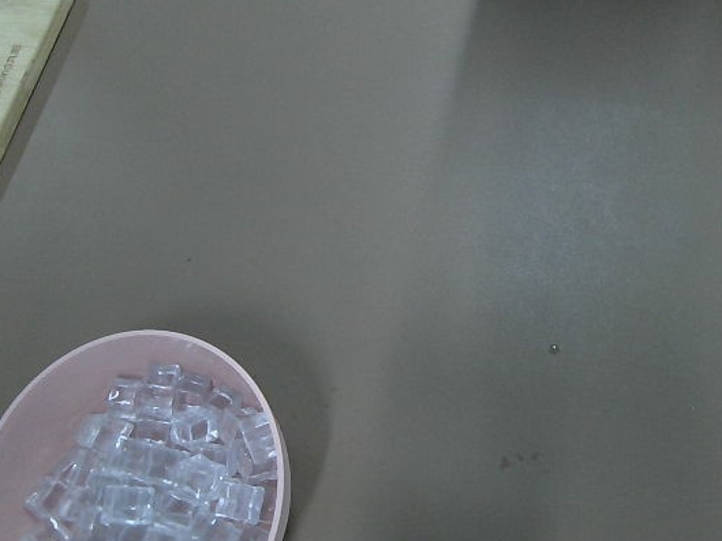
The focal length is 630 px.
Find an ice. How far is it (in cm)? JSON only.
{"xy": [239, 500], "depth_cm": 39.4}
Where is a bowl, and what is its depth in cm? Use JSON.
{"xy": [33, 436], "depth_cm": 41.7}
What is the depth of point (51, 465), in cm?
43.2
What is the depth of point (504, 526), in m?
0.417
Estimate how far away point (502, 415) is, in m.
0.441
